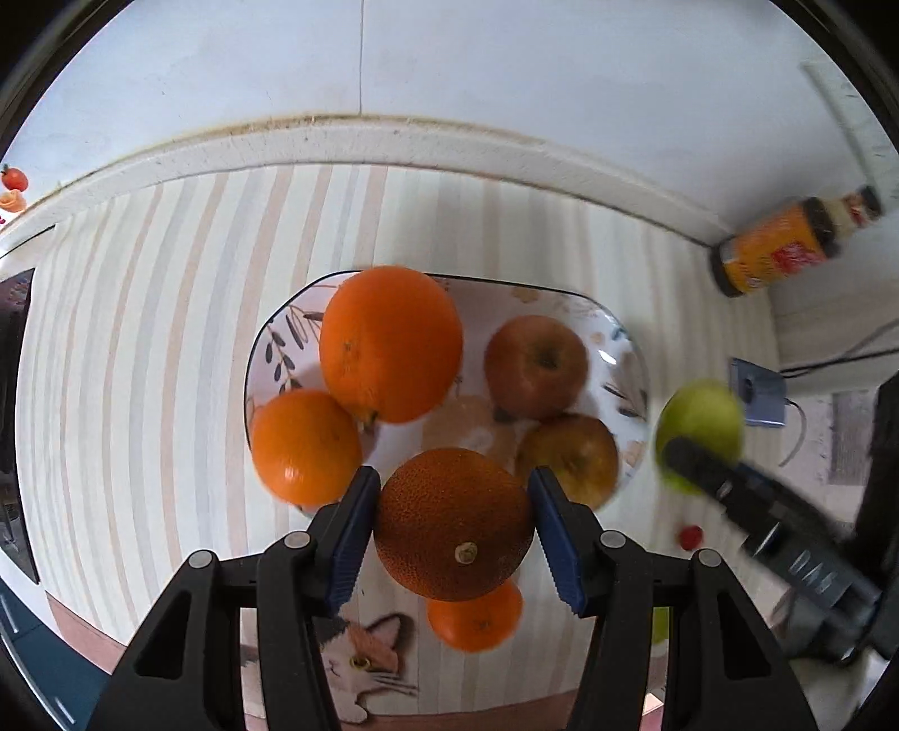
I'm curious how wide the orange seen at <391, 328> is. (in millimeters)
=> 71 mm
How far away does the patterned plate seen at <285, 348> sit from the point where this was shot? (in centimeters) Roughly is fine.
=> Its depth is about 20 cm.
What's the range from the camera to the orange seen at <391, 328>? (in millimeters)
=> Somewhere near 151 mm.
